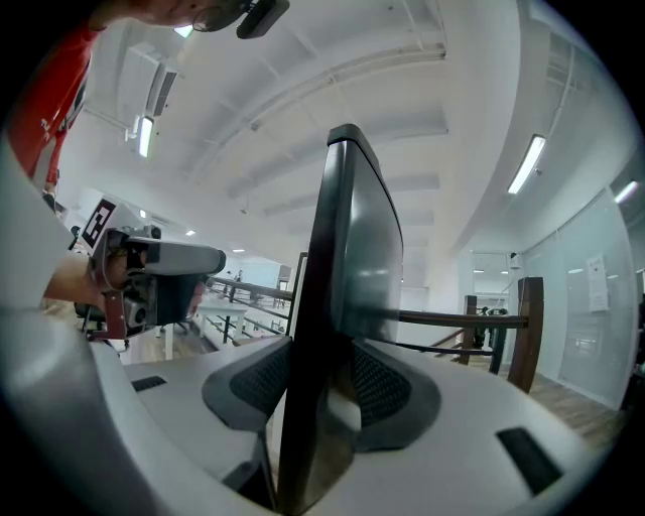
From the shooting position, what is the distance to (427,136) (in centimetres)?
180.8

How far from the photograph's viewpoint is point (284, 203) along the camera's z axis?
441.6 cm

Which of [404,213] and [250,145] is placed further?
[404,213]

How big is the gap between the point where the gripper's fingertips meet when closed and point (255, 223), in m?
5.743

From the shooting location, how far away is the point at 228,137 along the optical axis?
2133 mm

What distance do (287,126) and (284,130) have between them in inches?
4.31

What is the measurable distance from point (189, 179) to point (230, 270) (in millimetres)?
3132

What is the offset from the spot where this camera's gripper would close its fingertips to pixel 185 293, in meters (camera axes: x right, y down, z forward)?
(-0.145, -0.015, 0.027)

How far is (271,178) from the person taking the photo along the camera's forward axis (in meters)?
3.393

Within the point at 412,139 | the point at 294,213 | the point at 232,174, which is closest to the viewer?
the point at 412,139

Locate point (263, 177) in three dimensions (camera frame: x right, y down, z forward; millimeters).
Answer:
(-1497, -2061, 3427)

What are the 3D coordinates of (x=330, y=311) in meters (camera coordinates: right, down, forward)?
(0.004, 0.033, 0.094)

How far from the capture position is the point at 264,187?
3.803m

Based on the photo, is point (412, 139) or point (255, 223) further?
point (255, 223)

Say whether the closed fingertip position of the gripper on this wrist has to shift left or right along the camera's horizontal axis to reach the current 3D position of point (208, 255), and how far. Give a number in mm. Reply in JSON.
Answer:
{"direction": "left", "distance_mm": 103}

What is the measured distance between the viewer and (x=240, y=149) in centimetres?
253.1

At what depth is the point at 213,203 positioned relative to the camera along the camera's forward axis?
3.963 m

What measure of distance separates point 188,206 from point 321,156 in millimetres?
4031

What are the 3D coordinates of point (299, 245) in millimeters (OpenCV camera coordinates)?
(-1005, -616, 6526)

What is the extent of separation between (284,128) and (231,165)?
5.581 feet

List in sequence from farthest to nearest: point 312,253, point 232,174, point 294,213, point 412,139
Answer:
point 294,213
point 232,174
point 412,139
point 312,253

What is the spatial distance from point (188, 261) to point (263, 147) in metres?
3.482

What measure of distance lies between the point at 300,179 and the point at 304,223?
6.608 feet

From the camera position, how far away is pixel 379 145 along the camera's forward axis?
2.161m

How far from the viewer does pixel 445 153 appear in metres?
2.006

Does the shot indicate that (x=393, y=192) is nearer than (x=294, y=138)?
No
